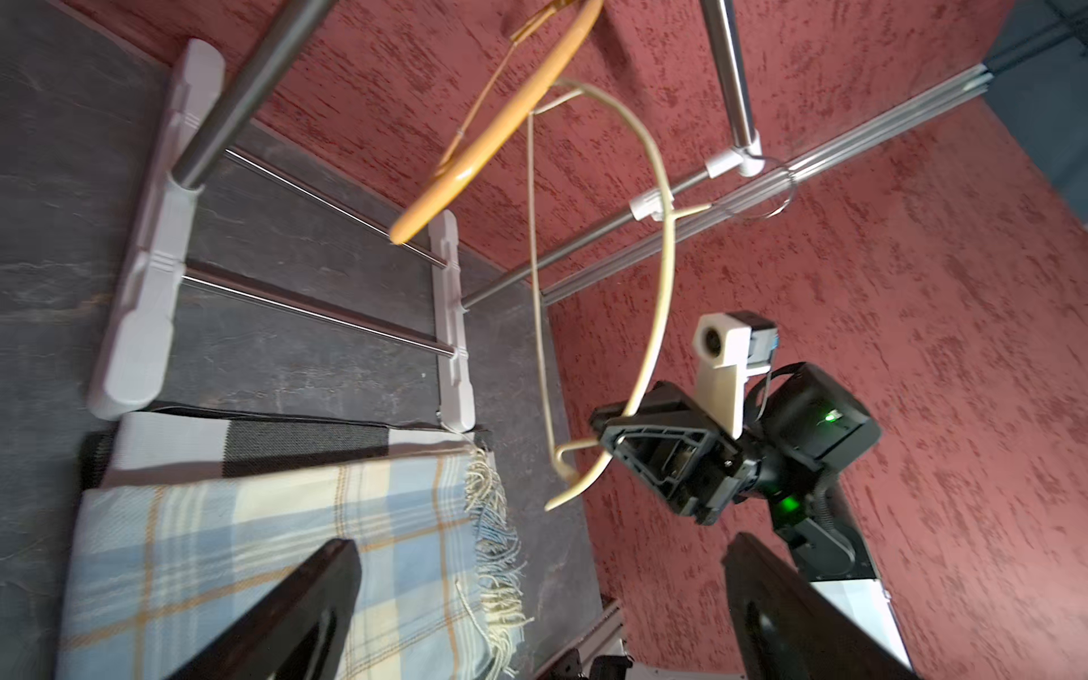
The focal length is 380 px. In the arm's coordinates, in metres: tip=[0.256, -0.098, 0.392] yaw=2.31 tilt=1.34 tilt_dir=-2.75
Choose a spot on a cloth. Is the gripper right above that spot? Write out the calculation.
Cloth: pixel (179, 551)
Where the gripper would land: (101, 625)
Gap right in the picture ≈ 0.023 m
Gap up in the picture ≈ 0.046 m
Picture right, in the arm's axes = (cos(yaw), sin(yaw)) = (cos(2.31), sin(2.31)) = (-0.674, 0.739)
Picture up, in the arm's axes = (-sin(yaw), cos(yaw)) = (-0.739, -0.674)
Move = gap right × picture right + gap up × picture up = 0.023 × (-0.674, 0.739) + 0.046 × (-0.739, -0.674) = (-0.049, -0.014) m
New position = tip + move = (0.256, -0.098) + (-0.049, -0.014) = (0.207, -0.112) m
Length of the move = √((-0.049)² + (-0.014)²) = 0.051 m
Lined up (within 0.02 m)? 0.051 ≥ 0.02, so no
